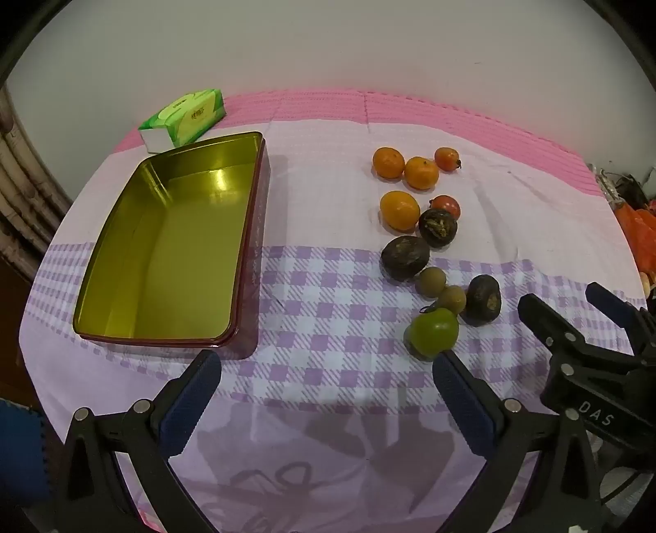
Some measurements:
> The spot at (399, 410) is how far from the camera? Tell me briefly.
15.7 centimeters, roughly.
> Please report the distance between the lens and the spot at (356, 299). Tell me briefly.
About 19.9 centimeters.
> depth of the spot at (162, 335)
Tell me briefly.
The depth is 18.3 centimeters.
> Estimate the distance from the camera to the spot at (379, 138). Tell me briefly.
31.2 centimeters or so.
> I'm trying to figure out if the spot at (253, 379) or the spot at (197, 295) is closer to the camera. Which? Tell me briefly.
The spot at (253, 379).
> How far back from the lens is the spot at (457, 414)? Tell me briefly.
Looks like 7.6 centimeters.
